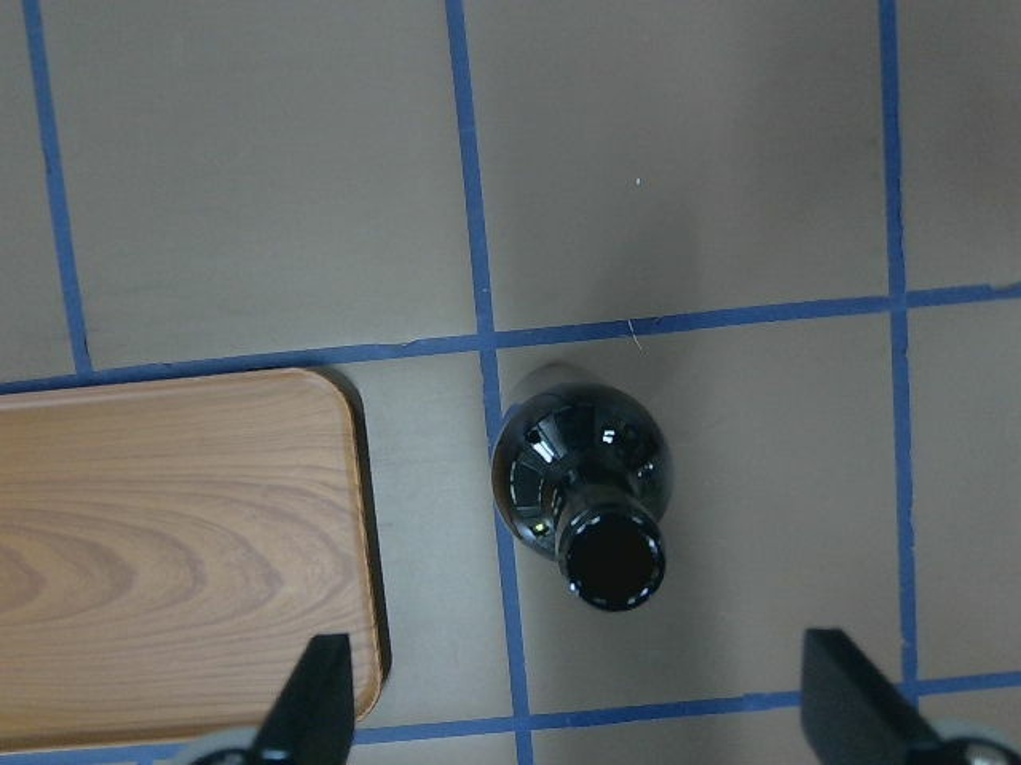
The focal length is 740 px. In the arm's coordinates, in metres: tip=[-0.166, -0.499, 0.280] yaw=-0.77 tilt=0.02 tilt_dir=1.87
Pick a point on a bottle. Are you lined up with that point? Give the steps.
Bottle: at (579, 455)
Going straight down, the gripper lands at: (564, 585)
Gap right in the image: about 0.009 m
Gap up in the image: about 0.021 m
Image right, in the arm's axes = (cos(yaw), sin(yaw)) = (cos(-0.77), sin(-0.77)) = (0.718, -0.696)
Image up, in the arm's axes = (-sin(yaw), cos(yaw)) = (0.696, 0.718)
Move = gap right * image right + gap up * image up = 0.009 * (0.718, -0.696) + 0.021 * (0.696, 0.718) = (0.021, 0.009) m
Target = tip + move = (-0.166, -0.499) + (0.021, 0.009) = (-0.145, -0.490) m
Length of the move = sqrt(0.021^2 + 0.009^2) = 0.023 m
Lined up (within 0.02 m)? 0.023 >= 0.02, so no
